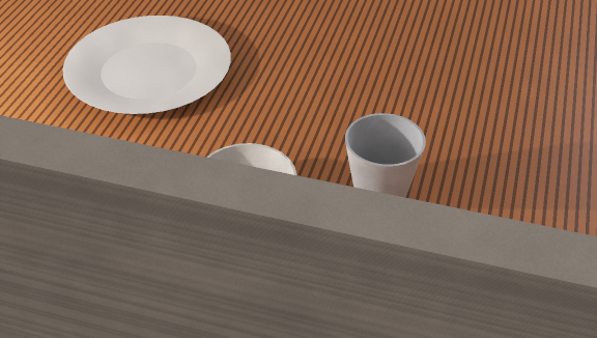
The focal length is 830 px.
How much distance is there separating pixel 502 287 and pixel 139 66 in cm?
96.1

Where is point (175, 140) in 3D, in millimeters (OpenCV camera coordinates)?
(-154, -36, 1041)

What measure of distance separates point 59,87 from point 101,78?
57 mm

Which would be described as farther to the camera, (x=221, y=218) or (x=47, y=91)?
(x=47, y=91)

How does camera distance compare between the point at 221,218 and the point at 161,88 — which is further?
the point at 161,88

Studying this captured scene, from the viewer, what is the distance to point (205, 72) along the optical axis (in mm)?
1129

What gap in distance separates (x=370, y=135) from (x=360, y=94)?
0.500 feet

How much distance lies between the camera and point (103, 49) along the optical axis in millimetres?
1169

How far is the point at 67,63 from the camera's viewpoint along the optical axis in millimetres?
1129

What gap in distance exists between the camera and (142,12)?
1.255 metres

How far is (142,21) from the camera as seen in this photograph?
3.963 feet

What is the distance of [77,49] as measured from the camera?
3.790 ft

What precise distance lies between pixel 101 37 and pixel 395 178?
51.3cm

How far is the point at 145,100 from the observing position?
109.1cm

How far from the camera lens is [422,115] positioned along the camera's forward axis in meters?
1.074

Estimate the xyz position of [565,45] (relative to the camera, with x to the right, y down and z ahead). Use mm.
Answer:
(384, -178, 1189)
